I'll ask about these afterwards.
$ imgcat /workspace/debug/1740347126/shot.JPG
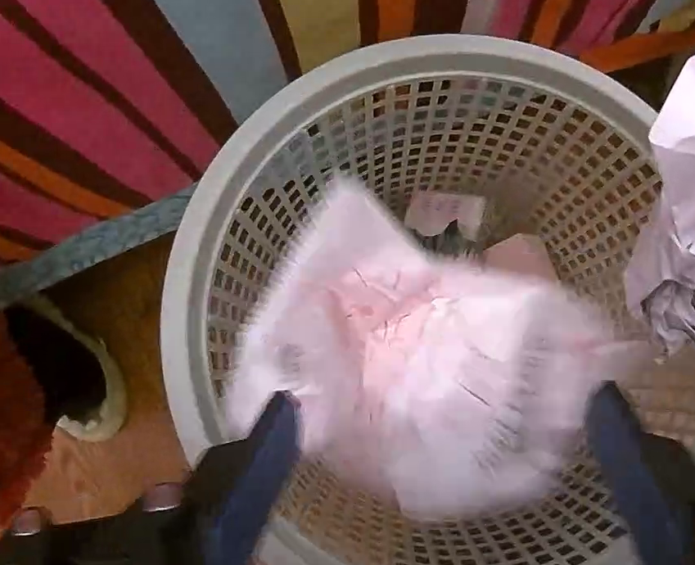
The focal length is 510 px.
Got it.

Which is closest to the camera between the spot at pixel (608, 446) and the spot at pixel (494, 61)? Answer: the spot at pixel (608, 446)
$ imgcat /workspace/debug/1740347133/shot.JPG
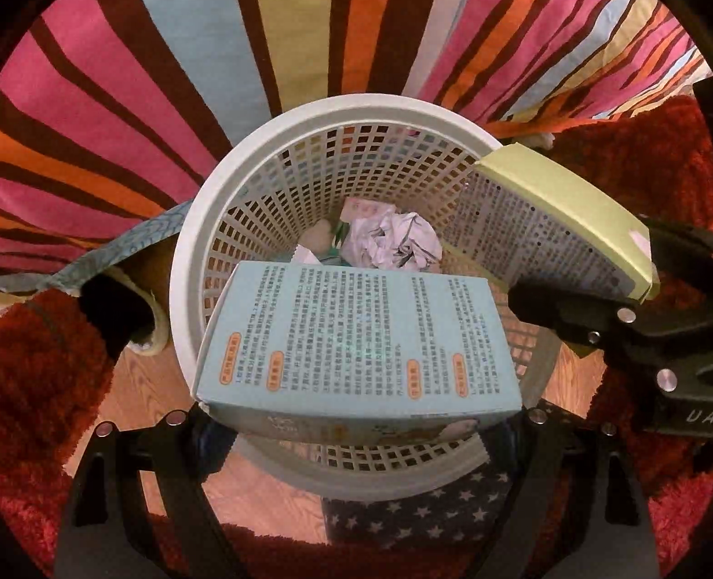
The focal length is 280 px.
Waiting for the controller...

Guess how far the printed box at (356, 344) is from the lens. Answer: 0.075m
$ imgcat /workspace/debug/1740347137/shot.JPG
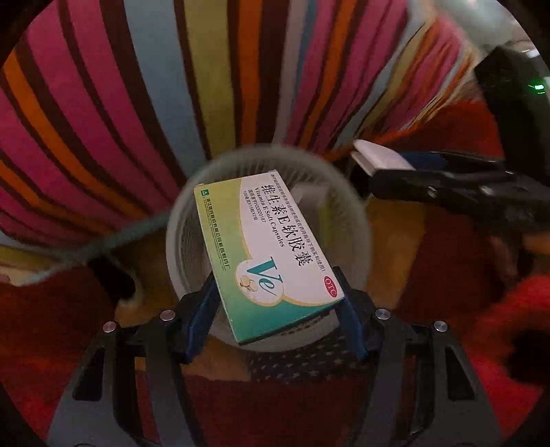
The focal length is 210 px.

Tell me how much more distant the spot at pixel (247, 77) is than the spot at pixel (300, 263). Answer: 0.052m
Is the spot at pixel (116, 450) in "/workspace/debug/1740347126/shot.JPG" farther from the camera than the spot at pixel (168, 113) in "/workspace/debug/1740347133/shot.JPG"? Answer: yep
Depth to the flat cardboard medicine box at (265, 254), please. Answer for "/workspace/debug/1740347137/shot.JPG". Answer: 0.098m
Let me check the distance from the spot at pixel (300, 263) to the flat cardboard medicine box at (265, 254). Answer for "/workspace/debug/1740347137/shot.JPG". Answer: 0.017m
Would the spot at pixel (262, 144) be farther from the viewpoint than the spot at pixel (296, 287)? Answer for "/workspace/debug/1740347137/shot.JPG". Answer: yep
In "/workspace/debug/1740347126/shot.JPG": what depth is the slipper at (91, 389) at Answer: 0.423m
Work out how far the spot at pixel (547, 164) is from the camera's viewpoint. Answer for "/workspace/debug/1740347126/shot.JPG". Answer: 0.241m
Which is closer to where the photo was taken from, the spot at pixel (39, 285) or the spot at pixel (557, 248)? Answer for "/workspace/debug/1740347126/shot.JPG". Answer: the spot at pixel (557, 248)
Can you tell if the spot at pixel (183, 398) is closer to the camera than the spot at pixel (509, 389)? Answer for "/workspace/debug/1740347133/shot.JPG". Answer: nope
